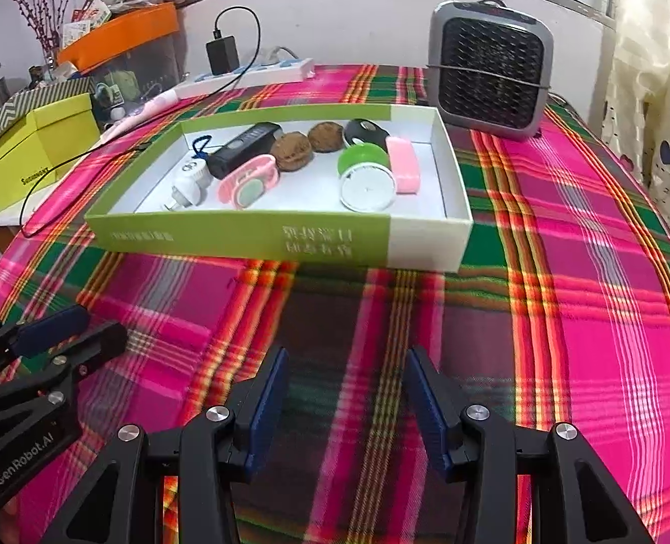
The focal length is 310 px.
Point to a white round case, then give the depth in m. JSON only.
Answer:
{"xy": [190, 174], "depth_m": 0.206}

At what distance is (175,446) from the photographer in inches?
2.52

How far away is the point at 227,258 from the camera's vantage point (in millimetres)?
172

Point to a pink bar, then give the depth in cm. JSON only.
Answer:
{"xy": [404, 164], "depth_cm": 18.8}

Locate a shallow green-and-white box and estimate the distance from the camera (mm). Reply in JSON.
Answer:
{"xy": [265, 235], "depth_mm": 152}

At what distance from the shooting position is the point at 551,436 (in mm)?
59

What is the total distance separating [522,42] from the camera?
0.172 meters

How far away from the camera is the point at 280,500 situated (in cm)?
9.2

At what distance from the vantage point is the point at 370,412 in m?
0.114

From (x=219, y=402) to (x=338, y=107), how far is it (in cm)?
22.7

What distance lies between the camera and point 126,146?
1.079ft

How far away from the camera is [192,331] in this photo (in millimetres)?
143

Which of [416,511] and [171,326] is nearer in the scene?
[416,511]

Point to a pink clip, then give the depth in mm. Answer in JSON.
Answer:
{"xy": [245, 177], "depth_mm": 193}

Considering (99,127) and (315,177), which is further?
(99,127)

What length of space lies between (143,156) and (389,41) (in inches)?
19.76

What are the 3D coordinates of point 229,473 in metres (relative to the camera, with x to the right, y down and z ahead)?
(-0.026, 0.048, 0.061)

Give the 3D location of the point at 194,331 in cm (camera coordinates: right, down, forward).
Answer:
(-7.1, 3.0, 14.3)

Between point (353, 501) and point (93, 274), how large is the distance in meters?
0.222

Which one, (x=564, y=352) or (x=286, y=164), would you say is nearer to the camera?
(x=564, y=352)

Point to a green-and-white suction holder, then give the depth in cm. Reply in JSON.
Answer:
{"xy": [364, 174], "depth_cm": 16.6}

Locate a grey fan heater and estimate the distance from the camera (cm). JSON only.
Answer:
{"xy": [492, 69], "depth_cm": 20.4}
